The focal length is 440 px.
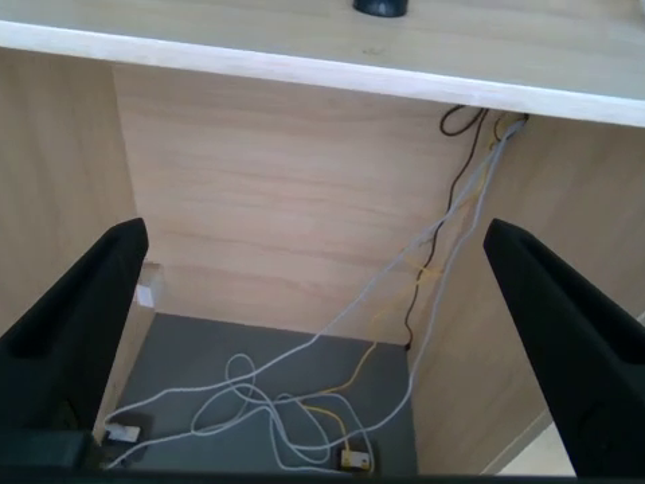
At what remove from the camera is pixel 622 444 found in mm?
83

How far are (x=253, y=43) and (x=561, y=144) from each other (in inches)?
22.98

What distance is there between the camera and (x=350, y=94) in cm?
82.6

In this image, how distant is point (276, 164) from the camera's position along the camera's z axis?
0.927 m

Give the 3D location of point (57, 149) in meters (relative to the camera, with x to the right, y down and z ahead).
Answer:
(-0.406, -0.142, 0.647)

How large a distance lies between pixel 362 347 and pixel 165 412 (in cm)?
55.9

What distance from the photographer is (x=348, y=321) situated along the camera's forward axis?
4.125ft

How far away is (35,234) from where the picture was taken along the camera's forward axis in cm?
61.5

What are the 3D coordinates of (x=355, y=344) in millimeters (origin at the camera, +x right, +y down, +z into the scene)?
(94, 295, 1276)

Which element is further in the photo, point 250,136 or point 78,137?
point 250,136

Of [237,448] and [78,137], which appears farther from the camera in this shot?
[237,448]

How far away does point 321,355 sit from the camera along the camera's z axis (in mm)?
1245

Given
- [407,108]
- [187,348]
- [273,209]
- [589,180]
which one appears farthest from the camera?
[187,348]

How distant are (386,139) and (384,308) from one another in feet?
1.661

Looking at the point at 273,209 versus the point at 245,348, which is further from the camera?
the point at 245,348

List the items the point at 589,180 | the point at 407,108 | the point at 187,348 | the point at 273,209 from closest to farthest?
the point at 589,180 → the point at 407,108 → the point at 273,209 → the point at 187,348

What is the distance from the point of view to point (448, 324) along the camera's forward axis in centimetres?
102.9

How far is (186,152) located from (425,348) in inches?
29.59

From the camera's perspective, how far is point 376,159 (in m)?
0.914

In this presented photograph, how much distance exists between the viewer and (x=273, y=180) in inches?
37.52

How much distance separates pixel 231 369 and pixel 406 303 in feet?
1.666

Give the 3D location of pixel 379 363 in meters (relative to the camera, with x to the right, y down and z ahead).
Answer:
(0.159, 0.340, 1.247)

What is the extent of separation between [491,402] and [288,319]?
0.619 m
